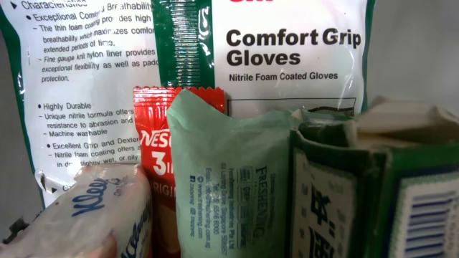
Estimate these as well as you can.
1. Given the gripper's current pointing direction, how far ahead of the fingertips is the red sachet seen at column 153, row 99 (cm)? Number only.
0.8
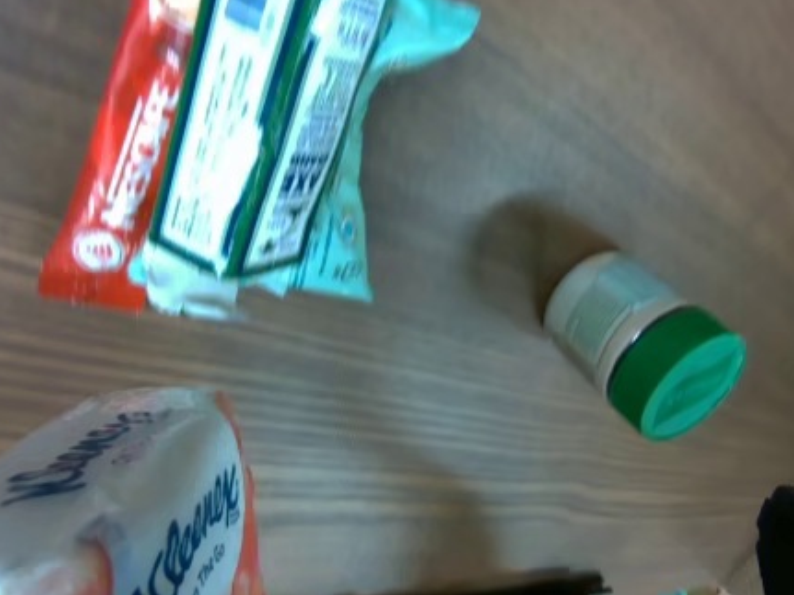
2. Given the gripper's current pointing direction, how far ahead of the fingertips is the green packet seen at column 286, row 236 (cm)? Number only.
8.8
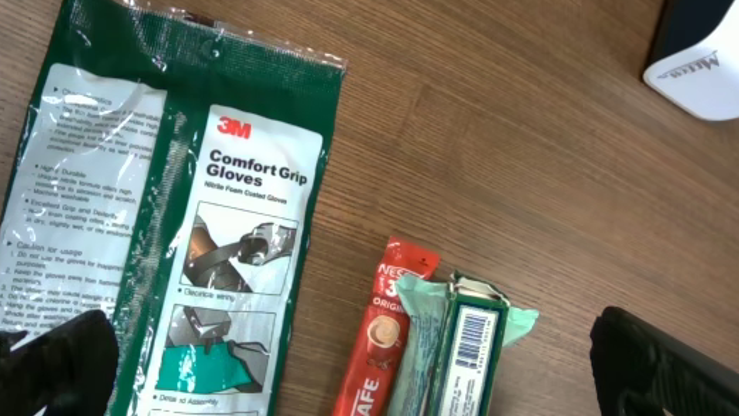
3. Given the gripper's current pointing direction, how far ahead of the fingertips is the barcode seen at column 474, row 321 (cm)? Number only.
8.1
